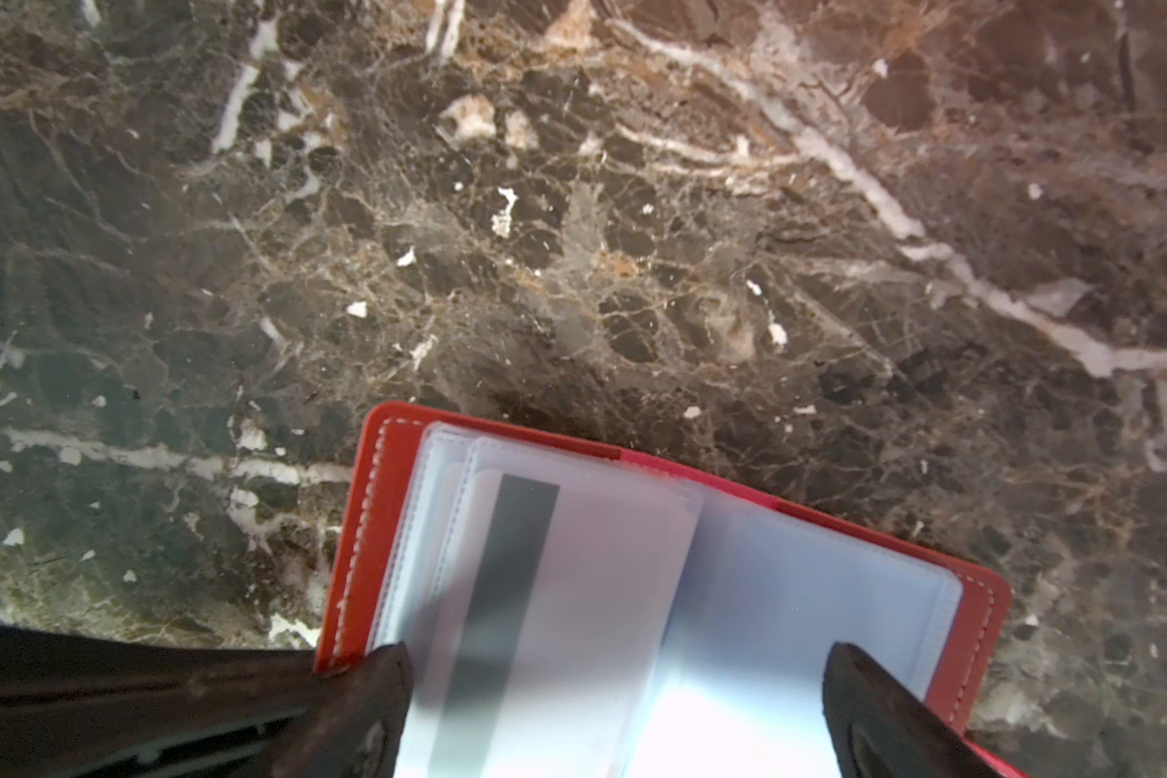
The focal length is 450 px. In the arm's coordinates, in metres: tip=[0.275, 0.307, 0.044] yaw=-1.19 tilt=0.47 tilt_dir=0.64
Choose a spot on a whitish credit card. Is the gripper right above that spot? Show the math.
Whitish credit card: at (580, 572)
Where the gripper would land: (620, 639)
Error right in the image ≈ -0.010 m
Error up in the image ≈ 0.016 m
Image right, in the arm's axes = (cos(yaw), sin(yaw)) = (cos(-1.19), sin(-1.19)) = (0.372, -0.928)
Image up, in the arm's axes = (-sin(yaw), cos(yaw)) = (0.928, 0.372)
Move = error right × image right + error up × image up = -0.010 × (0.372, -0.928) + 0.016 × (0.928, 0.372) = (0.011, 0.015) m
Goal = tip + move = (0.275, 0.307) + (0.011, 0.015) = (0.286, 0.322) m
Distance to move = √(0.011² + 0.015²) = 0.019 m
Lined up (within 0.02 m)? 0.019 < 0.02, so yes
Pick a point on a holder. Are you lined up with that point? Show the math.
Holder: at (394, 497)
Where the gripper would land: (620, 639)
Error right in the image ≈ -0.046 m
Error up in the image ≈ 0.033 m
Image right, in the arm's axes = (cos(yaw), sin(yaw)) = (cos(-1.19), sin(-1.19)) = (0.372, -0.928)
Image up, in the arm's axes = (-sin(yaw), cos(yaw)) = (0.928, 0.372)
Move = error right × image right + error up × image up = -0.046 × (0.372, -0.928) + 0.033 × (0.928, 0.372) = (0.014, 0.055) m
Goal = tip + move = (0.275, 0.307) + (0.014, 0.055) = (0.289, 0.362) m
Distance to move = √(0.014² + 0.055²) = 0.057 m
Lined up (within 0.02 m)? 0.057 ≥ 0.02, so no
